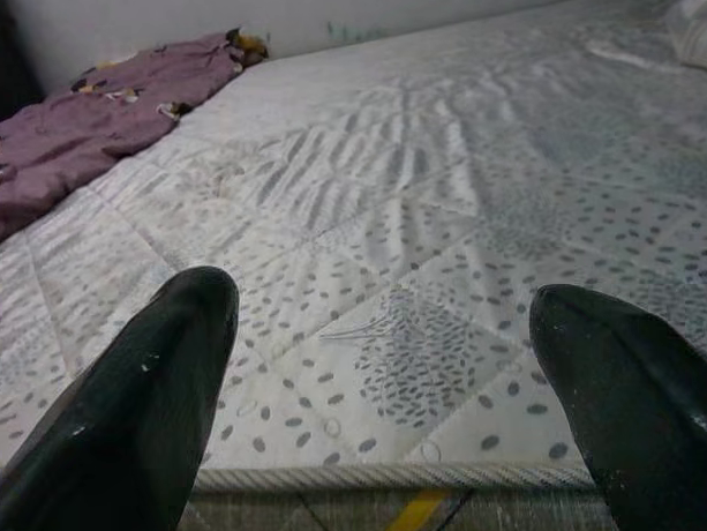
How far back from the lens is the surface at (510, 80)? 72.0 cm
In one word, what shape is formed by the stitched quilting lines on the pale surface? Diamonds
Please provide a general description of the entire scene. Two dark gripper fingers extend over a pale, quilted, printed surface resembling a mattress or bed cover. A crumpled purple cloth lies at the upper left, near a light-coloured wall. A whitish object is partly visible at the upper right.
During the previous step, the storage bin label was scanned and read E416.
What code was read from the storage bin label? The code read from the storage bin label was E416.
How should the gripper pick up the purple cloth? The gripper should pinch a raised fold of the cloth and lift it slowly so that it does not drag or snag.
